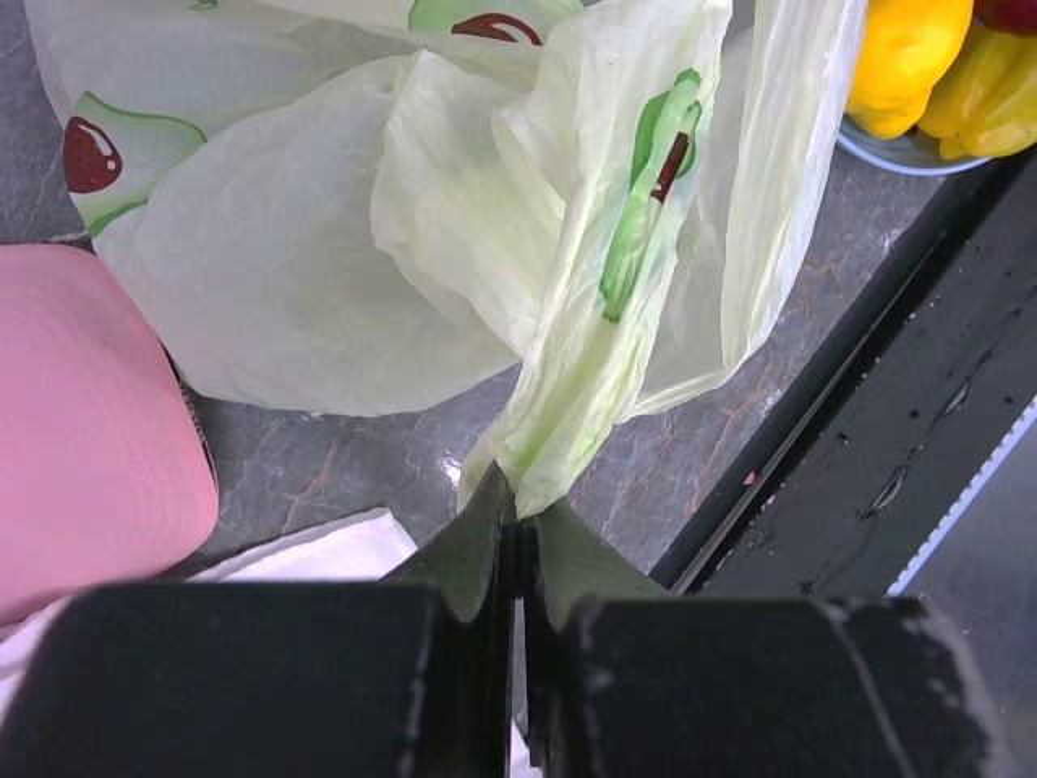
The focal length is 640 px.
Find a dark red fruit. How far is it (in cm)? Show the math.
Pixel: (91, 158)
Endpoints: (93, 123), (93, 192)
Span in pixels = 192 - 123 = 69 px
Real span ≈ 2.1 cm
Depth = focal length · real span / span in pixels = 640 · 2.1 / 69 = 19.5 cm
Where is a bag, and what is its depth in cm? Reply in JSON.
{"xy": [412, 166], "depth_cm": 15.4}
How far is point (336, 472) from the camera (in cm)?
29.8
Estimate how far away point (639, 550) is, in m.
0.351
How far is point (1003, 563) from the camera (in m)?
0.425
